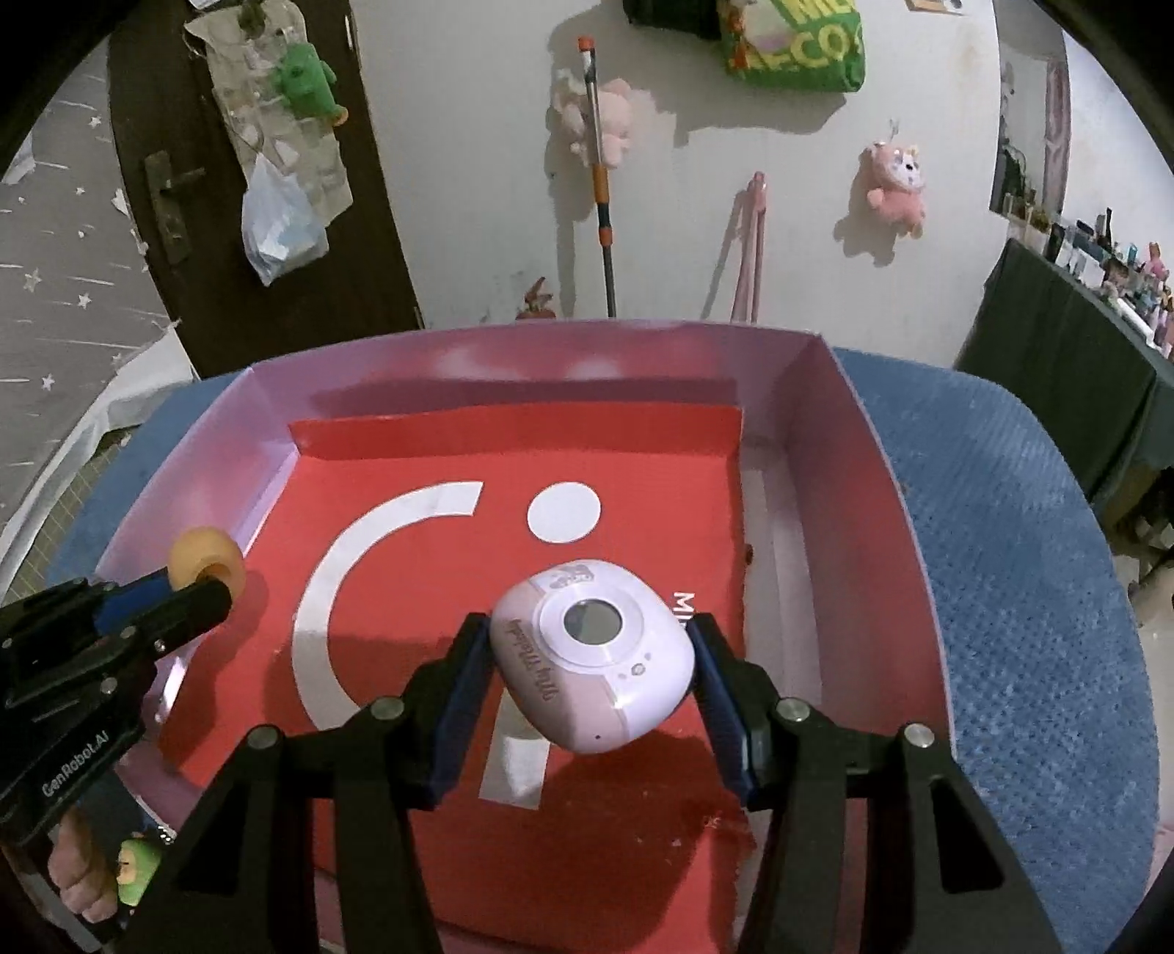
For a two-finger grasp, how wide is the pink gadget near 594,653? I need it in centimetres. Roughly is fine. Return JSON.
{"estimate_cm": 4}

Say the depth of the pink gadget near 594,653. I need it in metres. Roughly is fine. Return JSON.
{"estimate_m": 0.10}

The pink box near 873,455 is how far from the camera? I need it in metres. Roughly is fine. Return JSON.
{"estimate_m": 0.12}

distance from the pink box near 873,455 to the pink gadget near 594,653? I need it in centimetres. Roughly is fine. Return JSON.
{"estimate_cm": 10}

